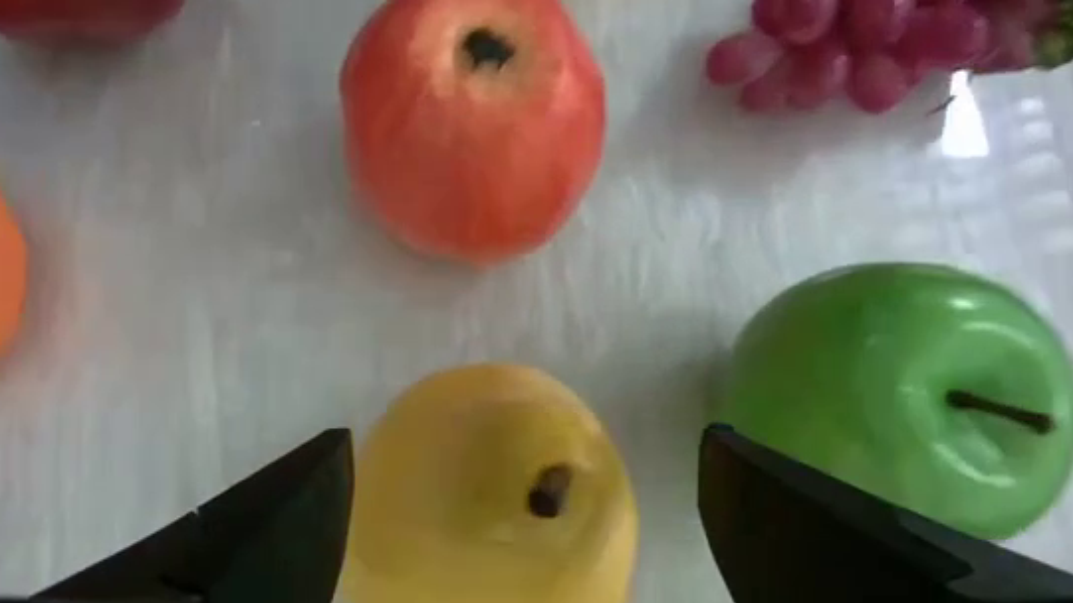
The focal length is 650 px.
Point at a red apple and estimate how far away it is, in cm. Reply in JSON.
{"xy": [471, 72], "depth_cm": 14.0}
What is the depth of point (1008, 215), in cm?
23.9
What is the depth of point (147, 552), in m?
0.066
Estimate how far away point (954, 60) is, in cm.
20.4
